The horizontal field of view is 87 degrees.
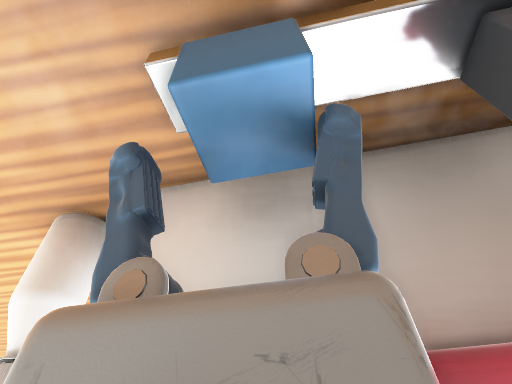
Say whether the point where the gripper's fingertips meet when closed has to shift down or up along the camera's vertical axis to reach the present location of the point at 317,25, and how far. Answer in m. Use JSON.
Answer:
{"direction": "up", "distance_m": 0.050}

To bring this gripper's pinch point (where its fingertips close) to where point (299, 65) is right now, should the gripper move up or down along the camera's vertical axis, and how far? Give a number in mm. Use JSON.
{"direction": "up", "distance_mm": 19}

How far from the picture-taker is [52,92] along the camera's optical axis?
0.146 meters

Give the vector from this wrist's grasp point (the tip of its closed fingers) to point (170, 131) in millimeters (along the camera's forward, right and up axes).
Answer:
(47, -43, 16)

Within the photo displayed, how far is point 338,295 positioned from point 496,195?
0.153m

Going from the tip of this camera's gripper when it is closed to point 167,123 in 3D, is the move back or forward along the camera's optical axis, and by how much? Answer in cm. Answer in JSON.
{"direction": "forward", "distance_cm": 4.3}

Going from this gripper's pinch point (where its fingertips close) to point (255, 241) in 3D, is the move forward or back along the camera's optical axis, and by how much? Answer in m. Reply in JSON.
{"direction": "forward", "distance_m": 0.034}

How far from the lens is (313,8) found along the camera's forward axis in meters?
0.123

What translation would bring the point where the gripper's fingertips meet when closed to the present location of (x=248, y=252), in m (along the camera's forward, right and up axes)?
(0.030, 0.006, -0.056)

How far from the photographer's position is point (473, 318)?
0.110 meters

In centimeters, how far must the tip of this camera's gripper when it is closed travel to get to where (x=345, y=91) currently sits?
6.5

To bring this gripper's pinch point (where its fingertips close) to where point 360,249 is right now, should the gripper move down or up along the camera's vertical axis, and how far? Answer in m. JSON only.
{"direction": "down", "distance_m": 0.036}

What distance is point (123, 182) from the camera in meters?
0.103

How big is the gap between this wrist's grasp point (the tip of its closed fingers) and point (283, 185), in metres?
0.067

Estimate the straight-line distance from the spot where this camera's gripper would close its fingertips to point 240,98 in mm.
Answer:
28

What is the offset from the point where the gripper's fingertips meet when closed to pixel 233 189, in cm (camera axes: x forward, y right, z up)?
(6.5, -0.6, -2.0)

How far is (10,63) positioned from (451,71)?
21.9cm

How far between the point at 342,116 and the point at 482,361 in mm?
87

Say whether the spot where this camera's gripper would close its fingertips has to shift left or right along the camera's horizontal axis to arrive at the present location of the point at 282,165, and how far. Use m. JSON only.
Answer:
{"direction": "right", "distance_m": 0.022}

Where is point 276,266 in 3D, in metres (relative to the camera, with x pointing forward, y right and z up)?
(0.142, 0.011, -0.039)
